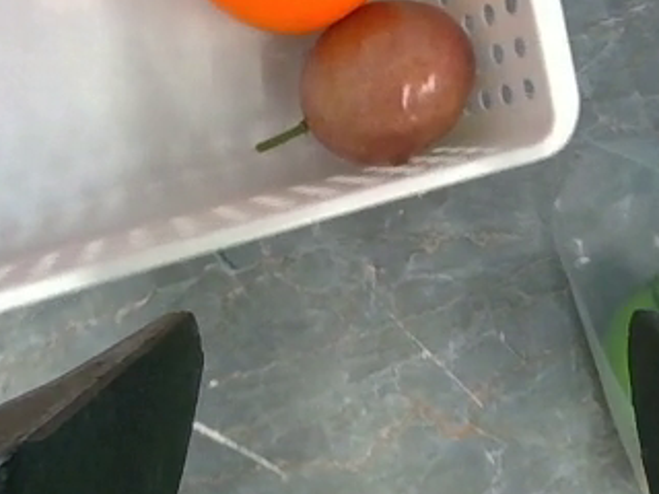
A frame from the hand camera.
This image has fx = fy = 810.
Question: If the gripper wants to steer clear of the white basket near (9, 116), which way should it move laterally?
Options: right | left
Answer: right

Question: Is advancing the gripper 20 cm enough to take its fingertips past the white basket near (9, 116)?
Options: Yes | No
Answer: Yes

